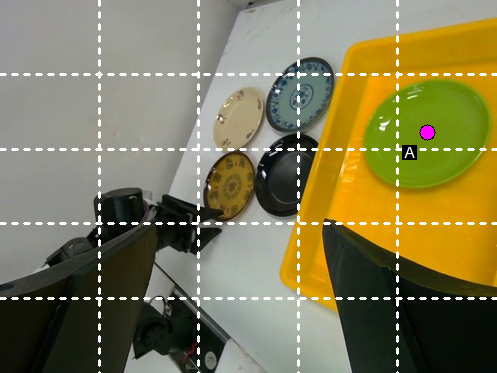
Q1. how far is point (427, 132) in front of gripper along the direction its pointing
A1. approximately 23.1 centimetres

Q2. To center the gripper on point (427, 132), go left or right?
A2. right

